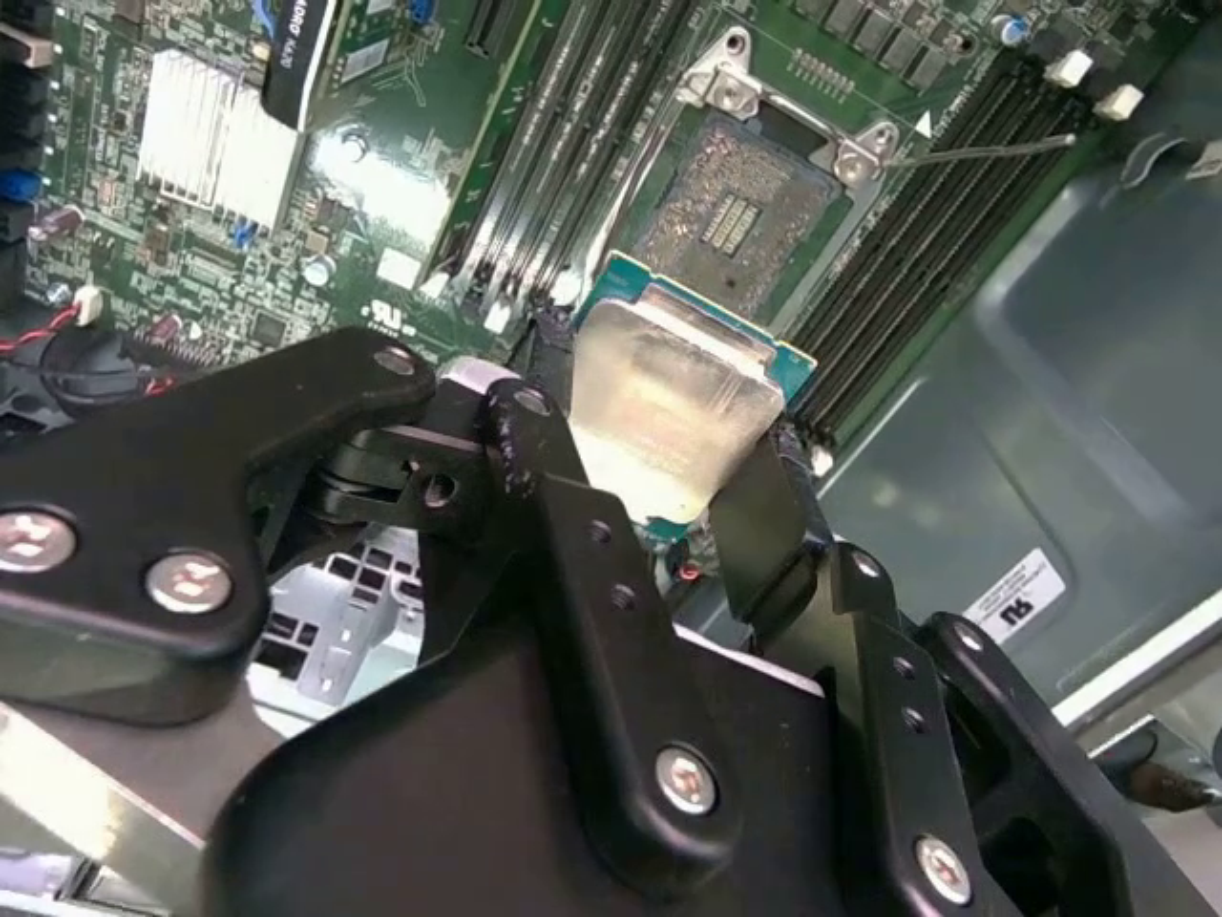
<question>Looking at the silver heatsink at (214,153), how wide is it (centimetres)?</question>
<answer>4.7 centimeters</answer>
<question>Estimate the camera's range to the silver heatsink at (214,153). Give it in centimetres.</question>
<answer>23.8 centimeters</answer>
